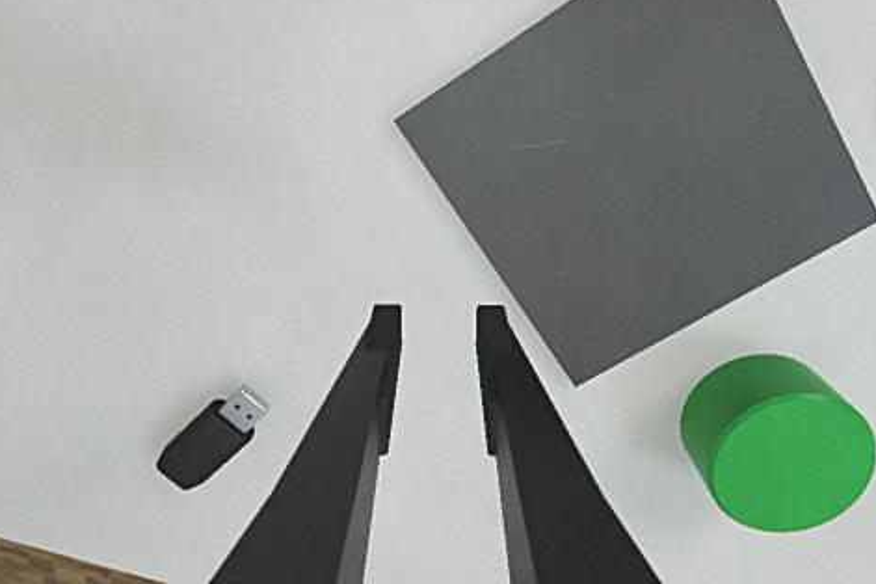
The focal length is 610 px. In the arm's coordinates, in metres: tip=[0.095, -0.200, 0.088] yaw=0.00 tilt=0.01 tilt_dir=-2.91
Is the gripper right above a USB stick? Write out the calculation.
USB stick: at (212, 438)
Spot straight below the gripper: (442, 233)
Offset right in the image: about -0.077 m
Offset up in the image: about -0.071 m
Image right, in the arm's axes = (cos(yaw), sin(yaw)) = (cos(0.00), sin(0.00)) = (1.000, 0.000)
Image up, in the arm's axes = (-sin(yaw), cos(yaw)) = (0.000, 1.000)
Move = offset right * image right + offset up * image up = -0.077 * (1.000, 0.000) + (-0.071) * (0.000, 1.000) = (-0.077, -0.071) m
Target = tip + move = (0.095, -0.200) + (-0.077, -0.071) = (0.018, -0.271) m
Distance to move = sqrt((-0.077)^2 + (-0.071)^2) = 0.105 m
Lined up (within 0.02 m)? 0.105 >= 0.02, so no
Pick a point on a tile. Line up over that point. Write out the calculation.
Tile: at (644, 149)
Spot straight below the gripper: (442, 233)
Offset right in the image: about 0.059 m
Offset up in the image: about 0.028 m
Image right, in the arm's axes = (cos(yaw), sin(yaw)) = (cos(0.00), sin(0.00)) = (1.000, 0.000)
Image up, in the arm's axes = (-sin(yaw), cos(yaw)) = (0.000, 1.000)
Move = offset right * image right + offset up * image up = 0.059 * (1.000, 0.000) + 0.028 * (0.000, 1.000) = (0.059, 0.028) m
Target = tip + move = (0.095, -0.200) + (0.059, 0.028) = (0.154, -0.172) m
Distance to move = sqrt(0.059^2 + 0.028^2) = 0.065 m
Lined up before the move (within 0.02 m)? 0.065 >= 0.02, so no
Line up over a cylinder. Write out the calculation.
Cylinder: at (776, 443)
Spot straight below the gripper: (442, 233)
Offset right in the image: about 0.101 m
Offset up in the image: about -0.056 m
Image right, in the arm's axes = (cos(yaw), sin(yaw)) = (cos(0.00), sin(0.00)) = (1.000, 0.000)
Image up, in the arm's axes = (-sin(yaw), cos(yaw)) = (0.000, 1.000)
Move = offset right * image right + offset up * image up = 0.101 * (1.000, 0.000) + (-0.056) * (0.000, 1.000) = (0.101, -0.056) m
Target = tip + move = (0.095, -0.200) + (0.101, -0.056) = (0.196, -0.256) m
Distance to move = sqrt(0.101^2 + (-0.056)^2) = 0.115 m
Lined up before the move (within 0.02 m)? 0.115 >= 0.02, so no
